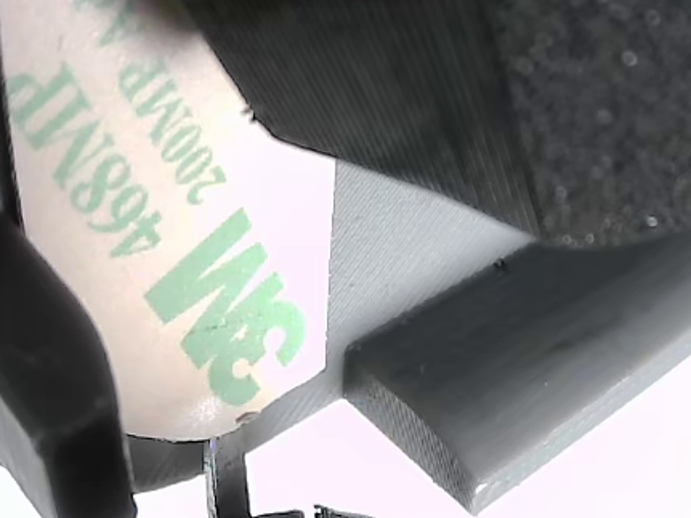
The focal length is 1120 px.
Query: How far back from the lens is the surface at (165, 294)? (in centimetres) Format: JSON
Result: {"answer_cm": 9.5}
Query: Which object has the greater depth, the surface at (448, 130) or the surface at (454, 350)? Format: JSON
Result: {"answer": "surface at (454, 350)"}
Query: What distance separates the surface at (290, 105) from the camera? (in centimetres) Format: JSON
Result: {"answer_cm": 6.8}
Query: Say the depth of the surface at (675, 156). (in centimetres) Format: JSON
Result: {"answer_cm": 6.0}
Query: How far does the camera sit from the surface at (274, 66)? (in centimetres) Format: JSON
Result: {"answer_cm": 6.4}
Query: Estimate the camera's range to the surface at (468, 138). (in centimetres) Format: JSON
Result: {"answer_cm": 6.0}
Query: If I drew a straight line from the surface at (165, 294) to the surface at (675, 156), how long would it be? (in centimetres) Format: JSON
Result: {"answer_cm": 5.0}
